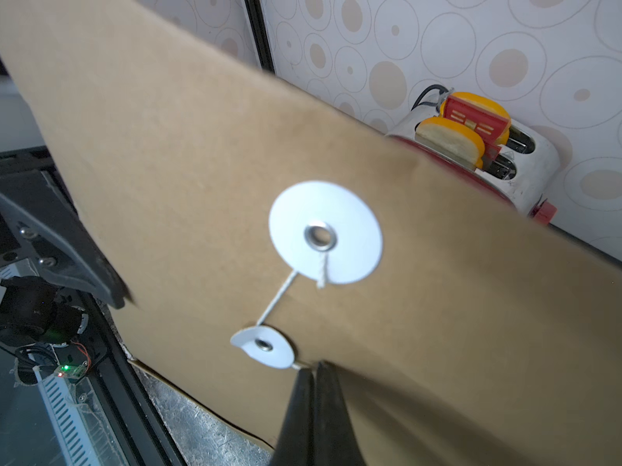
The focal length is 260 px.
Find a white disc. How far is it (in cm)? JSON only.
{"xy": [261, 342], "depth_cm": 10.1}
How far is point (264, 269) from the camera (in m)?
0.078
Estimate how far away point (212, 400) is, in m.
0.191
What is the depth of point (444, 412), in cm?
7.6
